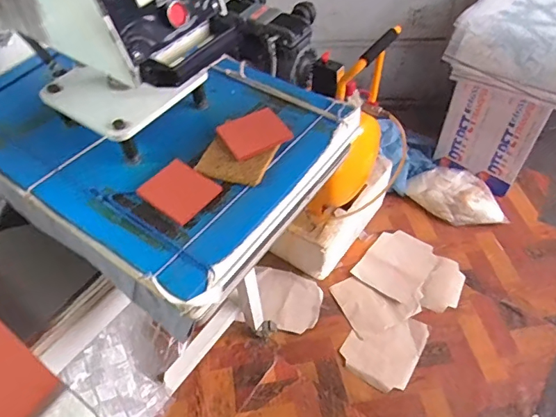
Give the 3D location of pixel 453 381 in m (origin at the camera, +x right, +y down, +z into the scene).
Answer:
(0.542, 0.536, 1.400)

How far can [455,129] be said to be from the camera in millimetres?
1767

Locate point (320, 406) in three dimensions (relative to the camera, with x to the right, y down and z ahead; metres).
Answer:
(0.125, 0.592, 1.350)

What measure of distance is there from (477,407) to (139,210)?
1.22m

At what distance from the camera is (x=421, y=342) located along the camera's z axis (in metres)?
1.47

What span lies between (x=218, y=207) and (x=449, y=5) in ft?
5.02

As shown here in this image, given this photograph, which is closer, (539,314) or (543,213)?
(539,314)

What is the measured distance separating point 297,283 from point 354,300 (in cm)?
20.6

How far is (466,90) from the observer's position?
1.59m

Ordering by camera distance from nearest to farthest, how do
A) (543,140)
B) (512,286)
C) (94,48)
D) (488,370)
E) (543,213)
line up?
(94,48) < (488,370) < (512,286) < (543,213) < (543,140)

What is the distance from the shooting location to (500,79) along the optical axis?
1479 mm

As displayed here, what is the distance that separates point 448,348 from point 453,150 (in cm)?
80.0

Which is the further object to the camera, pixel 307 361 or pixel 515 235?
pixel 515 235

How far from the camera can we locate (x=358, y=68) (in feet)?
3.51

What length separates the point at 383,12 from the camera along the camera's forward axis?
175.0cm

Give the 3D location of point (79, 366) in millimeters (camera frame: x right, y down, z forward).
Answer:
(-445, 355, 1015)

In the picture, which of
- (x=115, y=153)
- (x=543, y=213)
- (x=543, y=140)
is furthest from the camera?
(x=543, y=140)

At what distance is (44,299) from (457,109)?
1.50 m

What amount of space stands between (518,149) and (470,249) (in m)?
0.41

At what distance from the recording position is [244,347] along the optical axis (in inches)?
58.49

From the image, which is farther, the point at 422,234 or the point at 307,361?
the point at 422,234

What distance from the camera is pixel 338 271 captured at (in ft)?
5.29

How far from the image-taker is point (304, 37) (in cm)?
123.0
